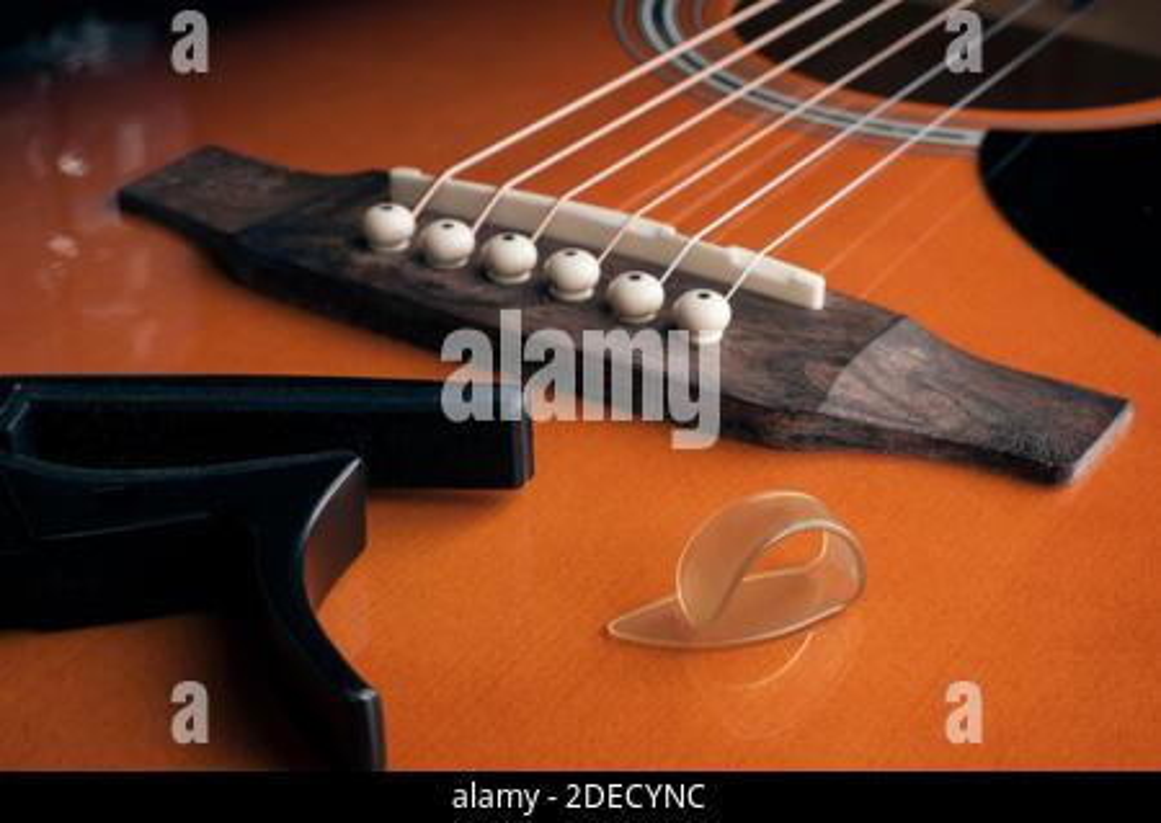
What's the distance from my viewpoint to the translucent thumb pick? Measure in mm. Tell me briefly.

354 mm or so.

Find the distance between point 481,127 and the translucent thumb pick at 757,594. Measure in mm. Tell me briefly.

It's about 164 mm.

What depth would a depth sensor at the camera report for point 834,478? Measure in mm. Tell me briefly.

Maybe 377 mm.

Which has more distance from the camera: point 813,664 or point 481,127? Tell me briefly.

That's point 481,127.

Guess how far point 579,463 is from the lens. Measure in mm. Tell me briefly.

That's 379 mm.

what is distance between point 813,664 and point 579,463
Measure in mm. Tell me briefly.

Just about 55 mm.

